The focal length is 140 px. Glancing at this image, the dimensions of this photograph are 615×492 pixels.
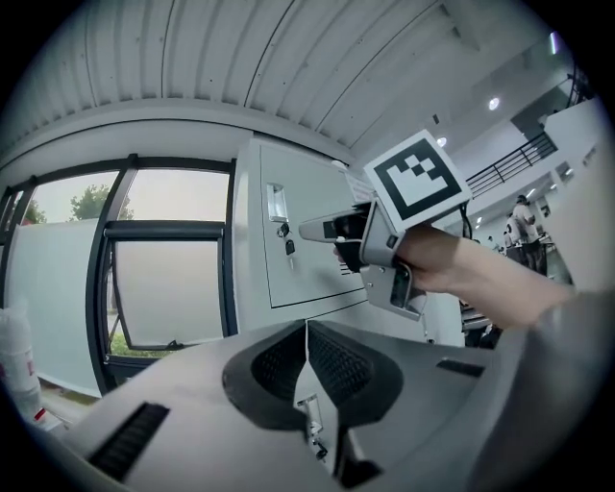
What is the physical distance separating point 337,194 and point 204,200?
1.045 metres

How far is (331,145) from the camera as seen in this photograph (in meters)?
1.316

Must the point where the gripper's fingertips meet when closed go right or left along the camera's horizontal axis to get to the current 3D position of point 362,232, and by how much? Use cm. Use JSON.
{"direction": "right", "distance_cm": 4.8}

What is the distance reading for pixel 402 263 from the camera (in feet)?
0.413

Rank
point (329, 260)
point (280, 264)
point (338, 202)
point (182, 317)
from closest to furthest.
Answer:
point (280, 264) < point (329, 260) < point (338, 202) < point (182, 317)

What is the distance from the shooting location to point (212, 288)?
2.687 feet

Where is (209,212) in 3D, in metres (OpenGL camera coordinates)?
(-0.717, 0.269, -0.951)

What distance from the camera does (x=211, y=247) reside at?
0.885 m

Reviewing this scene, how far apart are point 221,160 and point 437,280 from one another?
1.555 m

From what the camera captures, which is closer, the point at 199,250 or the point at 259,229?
the point at 259,229

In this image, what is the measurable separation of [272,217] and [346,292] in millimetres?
238

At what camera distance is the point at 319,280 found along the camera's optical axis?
0.302 metres

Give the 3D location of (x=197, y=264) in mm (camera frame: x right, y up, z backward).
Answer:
(-705, -103, -811)

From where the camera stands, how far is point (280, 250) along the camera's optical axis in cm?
27.9

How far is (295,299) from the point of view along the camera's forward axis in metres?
0.262

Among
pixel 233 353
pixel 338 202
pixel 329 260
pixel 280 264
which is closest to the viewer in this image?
pixel 233 353

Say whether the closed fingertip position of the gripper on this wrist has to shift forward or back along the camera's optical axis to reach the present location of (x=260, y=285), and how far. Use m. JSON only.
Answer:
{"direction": "forward", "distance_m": 0.130}

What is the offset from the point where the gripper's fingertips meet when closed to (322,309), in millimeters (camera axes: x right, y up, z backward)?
(25, -71, -172)

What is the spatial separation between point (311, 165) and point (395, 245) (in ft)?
1.371

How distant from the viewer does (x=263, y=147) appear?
0.355 metres

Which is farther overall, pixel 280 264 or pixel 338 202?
pixel 338 202

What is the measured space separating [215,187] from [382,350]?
136.1 cm

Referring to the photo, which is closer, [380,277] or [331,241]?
[380,277]

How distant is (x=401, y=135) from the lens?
1093 millimetres

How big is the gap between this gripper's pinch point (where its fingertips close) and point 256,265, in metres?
0.169

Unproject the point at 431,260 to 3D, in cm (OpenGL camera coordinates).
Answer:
(11.3, -1.1, -10.7)

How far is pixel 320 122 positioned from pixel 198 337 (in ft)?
6.792
